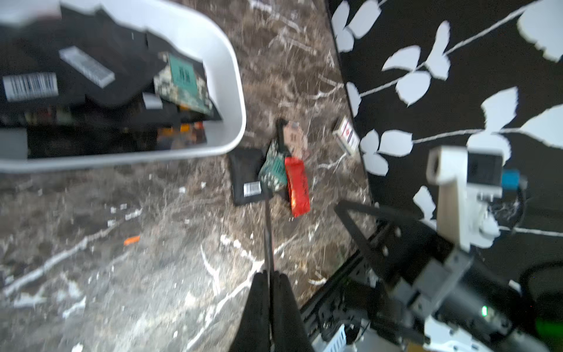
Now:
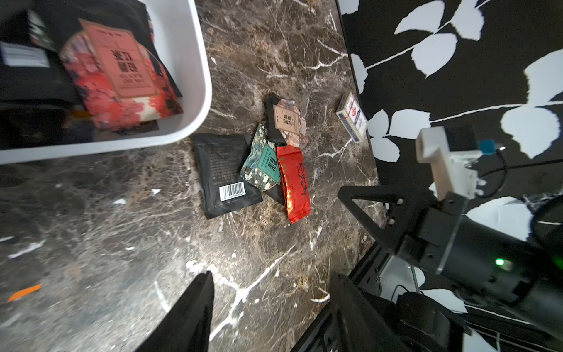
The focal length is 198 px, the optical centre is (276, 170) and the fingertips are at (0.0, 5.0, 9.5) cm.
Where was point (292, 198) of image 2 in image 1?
[295, 198]
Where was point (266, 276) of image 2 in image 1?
[274, 255]
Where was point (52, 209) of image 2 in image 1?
[146, 191]
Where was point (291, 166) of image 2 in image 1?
[295, 173]
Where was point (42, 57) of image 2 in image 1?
[159, 100]
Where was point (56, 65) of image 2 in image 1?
[165, 105]
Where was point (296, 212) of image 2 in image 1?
[298, 209]
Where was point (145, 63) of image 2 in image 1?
[205, 100]
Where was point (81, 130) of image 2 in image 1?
[166, 142]
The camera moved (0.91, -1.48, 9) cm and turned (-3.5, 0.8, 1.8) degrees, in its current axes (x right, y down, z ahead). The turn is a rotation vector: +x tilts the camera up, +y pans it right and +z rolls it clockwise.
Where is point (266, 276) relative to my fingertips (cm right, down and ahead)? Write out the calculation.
Same point in image 1: (274, 255)
Lens distortion: small
Without the rotation = (274, 255) rotated by (3.5, -0.8, -1.8) degrees = (274, 241)
Shift in y = 241 - 276 = -35 px
Pixels from centre = 241 - 170 = 71 px
Depth = (focal length × move down - pixels from centre × move ahead) / shift = (198 × (-1.48) - 71 × 9) / (-35) = (-293.04 - 639) / (-35) = -932.04 / (-35) = 26.6 cm
Right of the camera ≈ -1.3 cm
Down from the camera ≈ 13.3 cm
Offset = (right, down, depth) - fingertips = (-1.3, 13.3, 26.6) - (0.0, 5.0, 9.5) = (-1.3, 8.3, 17.1) cm
Would closing now pinch that exact spot? no
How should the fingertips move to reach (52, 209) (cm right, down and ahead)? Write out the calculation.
Same point in image 1: (146, 191)
Lens distortion: small
Without the rotation = (146, 191) rotated by (3.5, -0.8, -1.8) degrees = (143, 183)
Shift in x = 143 - 52 = 91 px
Pixels from centre = 143 - 276 = -133 px
Depth = (focal length × move right - pixels from centre × move ahead) / shift = (198 × 0.91 - (-133) × 9) / 91 = (180.18 - (-1197)) / 91 = 1377.18 / 91 = 15.1 cm
Right of the camera ≈ -17.2 cm
Down from the camera ≈ 2.8 cm
Offset = (right, down, depth) - fingertips = (-17.2, 2.8, 15.1) - (0.0, 5.0, 9.5) = (-17.2, -2.2, 5.6) cm
Would closing now pinch that exact spot? no
